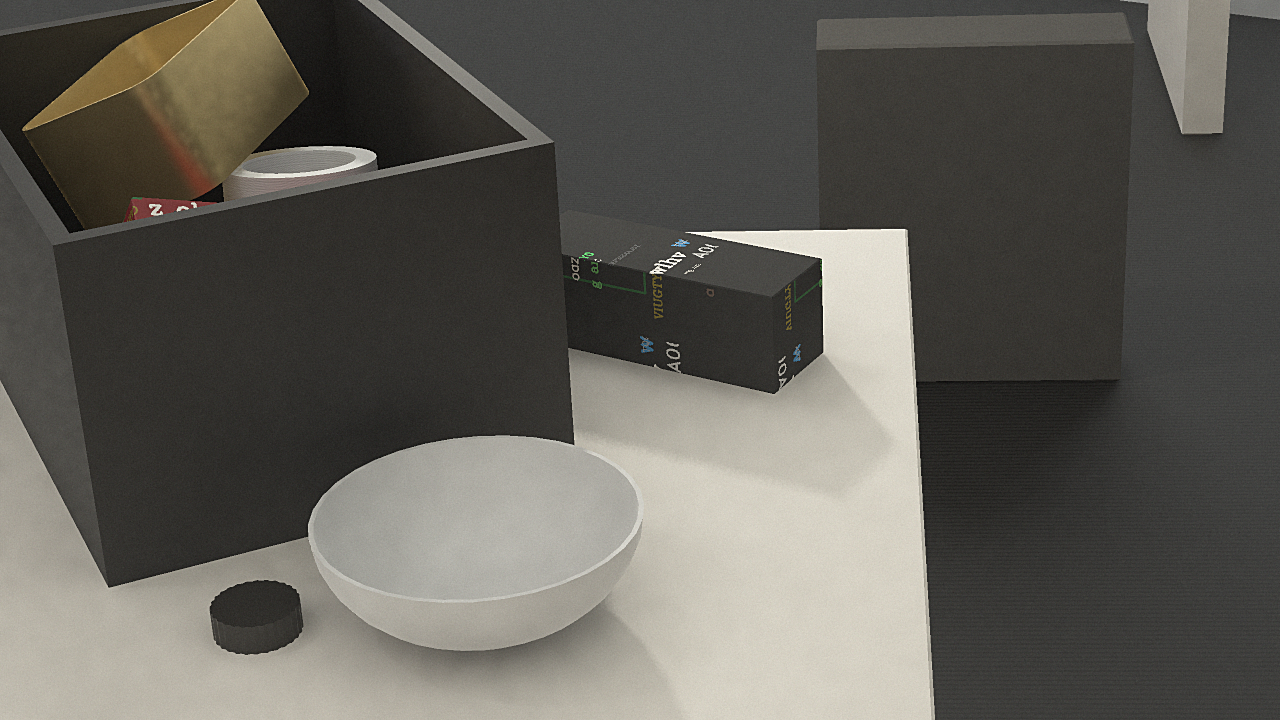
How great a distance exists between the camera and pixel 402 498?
148.5 cm

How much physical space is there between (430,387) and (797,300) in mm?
280

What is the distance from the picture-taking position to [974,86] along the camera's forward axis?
3.27 meters

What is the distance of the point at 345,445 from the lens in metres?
1.51

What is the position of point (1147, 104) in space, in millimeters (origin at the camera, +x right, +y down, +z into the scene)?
(888, -447, 4391)

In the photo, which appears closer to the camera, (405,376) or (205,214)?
(205,214)

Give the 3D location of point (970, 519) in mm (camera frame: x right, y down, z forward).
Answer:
(411, 198, 3121)

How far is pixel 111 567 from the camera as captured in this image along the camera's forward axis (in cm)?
147.4

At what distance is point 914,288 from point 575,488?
6.460 feet

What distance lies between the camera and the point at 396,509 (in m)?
1.48

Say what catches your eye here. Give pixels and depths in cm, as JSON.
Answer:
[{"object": "bin", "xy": [168, 111], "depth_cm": 159.4}, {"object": "cap", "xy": [256, 617], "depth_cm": 140.6}]

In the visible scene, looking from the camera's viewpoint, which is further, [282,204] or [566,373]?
[566,373]

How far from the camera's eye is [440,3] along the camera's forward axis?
5.10 m

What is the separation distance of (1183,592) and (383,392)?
166.2 centimetres

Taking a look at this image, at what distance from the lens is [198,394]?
1.45 m

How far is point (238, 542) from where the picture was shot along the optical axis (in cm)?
150.3

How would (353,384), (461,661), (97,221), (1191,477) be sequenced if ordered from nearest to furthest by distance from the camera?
(461,661)
(353,384)
(97,221)
(1191,477)

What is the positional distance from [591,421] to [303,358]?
0.24 metres
